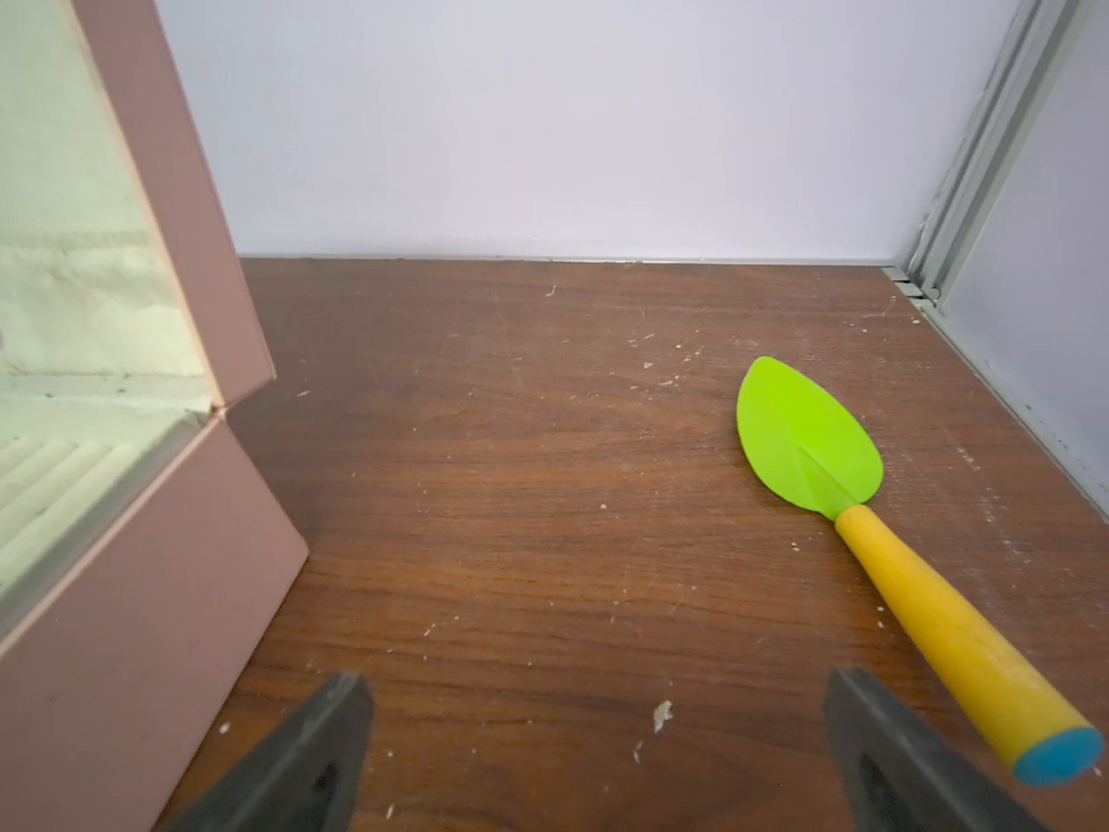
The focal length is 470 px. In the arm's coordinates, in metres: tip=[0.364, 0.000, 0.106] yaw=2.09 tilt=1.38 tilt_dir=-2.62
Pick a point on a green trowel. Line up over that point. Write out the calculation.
Green trowel: at (805, 440)
Where the gripper would land: (584, 828)
Gap right in the picture ≈ 0.128 m
Gap up in the picture ≈ 0.159 m
Picture right, in the arm's axes = (cos(yaw), sin(yaw)) = (cos(2.09), sin(2.09)) = (-0.496, 0.868)
Picture up, in the arm's axes = (-sin(yaw), cos(yaw)) = (-0.868, -0.496)
Move = gap right · picture right + gap up · picture up = 0.128 · (-0.496, 0.868) + 0.159 · (-0.868, -0.496) = (-0.202, 0.032) m
Goal = tip + move = (0.364, 0.000) + (-0.202, 0.032) = (0.162, 0.032) m
Distance to move = √((-0.202)² + 0.032²) = 0.205 m
Already lined up (within 0.02 m)? 0.205 ≥ 0.02, so no
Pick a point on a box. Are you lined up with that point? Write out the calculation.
Box: at (115, 613)
Where the gripper would land: (584, 828)
Gap right in the picture ≈ -0.141 m
Gap up in the picture ≈ 0.033 m
Picture right, in the arm's axes = (cos(yaw), sin(yaw)) = (cos(2.09), sin(2.09)) = (-0.496, 0.868)
Picture up, in the arm's axes = (-sin(yaw), cos(yaw)) = (-0.868, -0.496)
Move = gap right · picture right + gap up · picture up = -0.141 · (-0.496, 0.868) + 0.033 · (-0.868, -0.496) = (0.041, -0.139) m
Goal = tip + move = (0.364, 0.000) + (0.041, -0.139) = (0.405, -0.139) m
Distance to move = √(0.041² + (-0.139)²) = 0.145 m
Lined up (within 0.02 m)? 0.145 ≥ 0.02, so no
